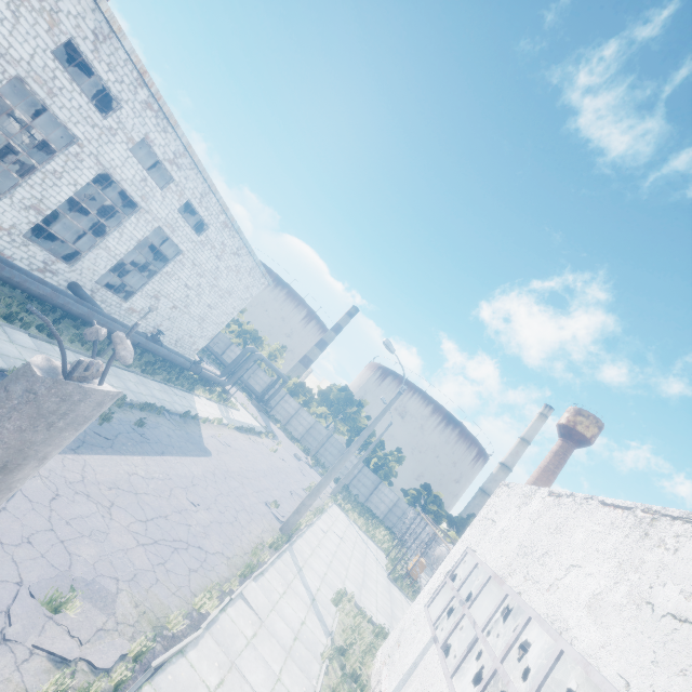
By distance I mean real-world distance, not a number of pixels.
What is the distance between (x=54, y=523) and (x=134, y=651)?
3014mm

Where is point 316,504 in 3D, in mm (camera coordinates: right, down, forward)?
(-2171, 11567, 25266)

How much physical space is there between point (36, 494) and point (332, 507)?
2419 centimetres

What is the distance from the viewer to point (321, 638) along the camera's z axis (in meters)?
11.0

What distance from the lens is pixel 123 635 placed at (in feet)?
20.4

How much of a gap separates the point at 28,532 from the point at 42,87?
17.0 metres

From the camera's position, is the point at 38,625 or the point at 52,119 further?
the point at 52,119

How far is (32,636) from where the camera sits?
5152 mm

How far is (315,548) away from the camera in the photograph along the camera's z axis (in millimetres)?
17375

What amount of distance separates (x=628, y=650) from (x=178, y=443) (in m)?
15.5

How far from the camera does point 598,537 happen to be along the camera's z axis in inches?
269

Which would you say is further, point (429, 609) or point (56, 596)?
point (429, 609)

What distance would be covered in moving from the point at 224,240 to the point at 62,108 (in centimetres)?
1246

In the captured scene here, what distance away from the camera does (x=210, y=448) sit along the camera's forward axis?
18000 mm

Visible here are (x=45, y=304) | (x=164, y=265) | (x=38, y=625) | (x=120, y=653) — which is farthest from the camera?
(x=164, y=265)

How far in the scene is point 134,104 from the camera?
16.7 m

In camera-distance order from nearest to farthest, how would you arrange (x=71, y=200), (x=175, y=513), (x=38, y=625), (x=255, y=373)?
(x=38, y=625) < (x=175, y=513) < (x=71, y=200) < (x=255, y=373)

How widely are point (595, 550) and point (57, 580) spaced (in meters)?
9.88

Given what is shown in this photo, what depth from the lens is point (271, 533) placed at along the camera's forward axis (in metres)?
14.9

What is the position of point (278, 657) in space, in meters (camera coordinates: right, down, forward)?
(-1.71, 7.90, 8.77)

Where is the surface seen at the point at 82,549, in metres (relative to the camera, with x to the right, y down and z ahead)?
(-5.36, 4.15, 7.05)

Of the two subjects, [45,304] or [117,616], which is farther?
[45,304]

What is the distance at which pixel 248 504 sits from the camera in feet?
51.1
